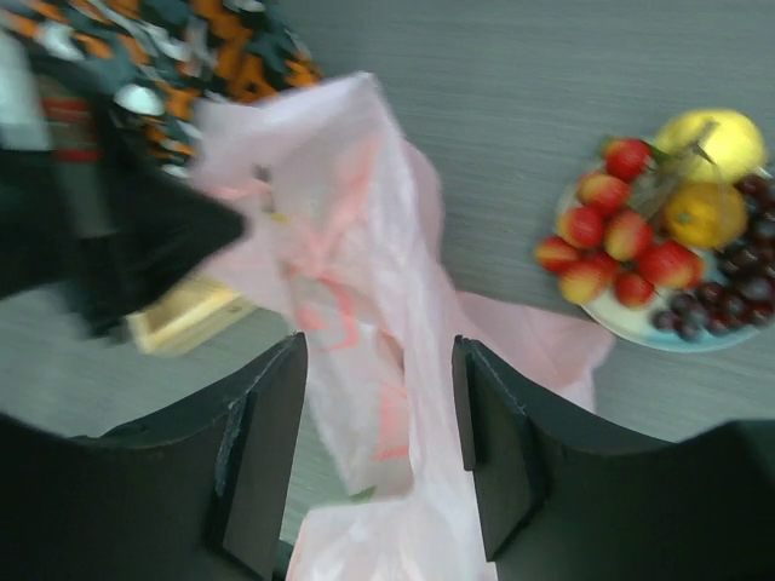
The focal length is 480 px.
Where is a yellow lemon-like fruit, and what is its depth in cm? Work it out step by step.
Position in the image: (706, 214)
Opposite edges: (664, 216), (746, 216)
Span in pixels = 746 − 664 = 82 px
True span ≈ 6.1 cm
Depth = focal length × true span / span in pixels = 480 × 6.1 / 82 = 35.7 cm
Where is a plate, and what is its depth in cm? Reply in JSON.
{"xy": [627, 323], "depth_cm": 43.6}
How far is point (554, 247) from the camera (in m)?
0.427
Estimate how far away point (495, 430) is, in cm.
9.6
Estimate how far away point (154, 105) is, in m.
0.400
